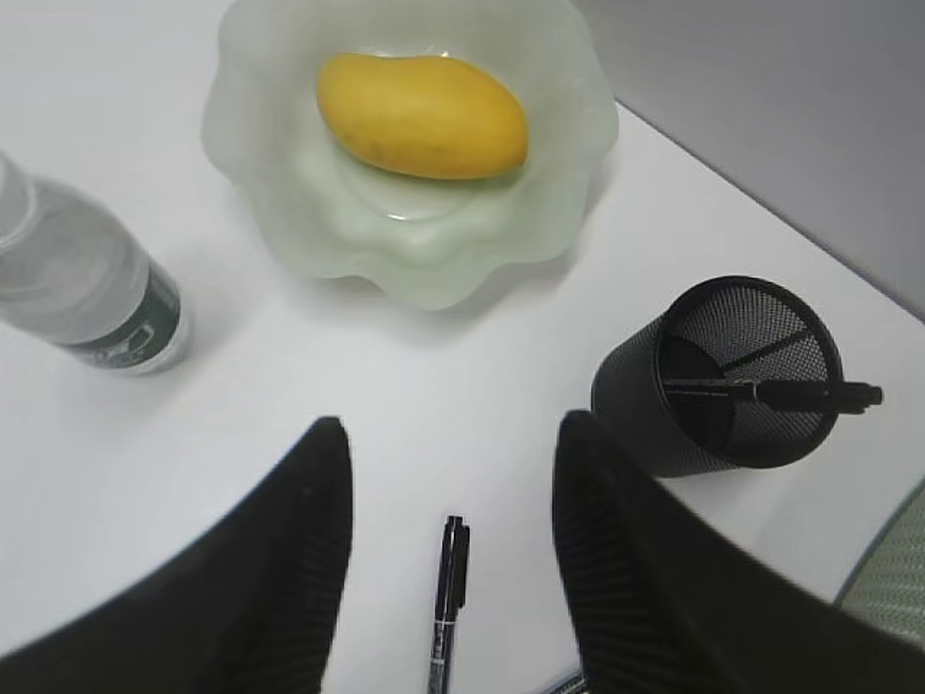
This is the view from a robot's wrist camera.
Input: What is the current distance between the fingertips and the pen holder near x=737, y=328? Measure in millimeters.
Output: 265 mm
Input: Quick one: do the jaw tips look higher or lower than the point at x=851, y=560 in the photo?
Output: higher
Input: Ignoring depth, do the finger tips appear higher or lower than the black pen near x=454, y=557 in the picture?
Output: higher
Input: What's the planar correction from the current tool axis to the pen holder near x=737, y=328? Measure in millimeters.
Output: 140 mm right, 75 mm down
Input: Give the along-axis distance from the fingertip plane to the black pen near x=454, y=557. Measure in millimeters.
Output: 175 mm
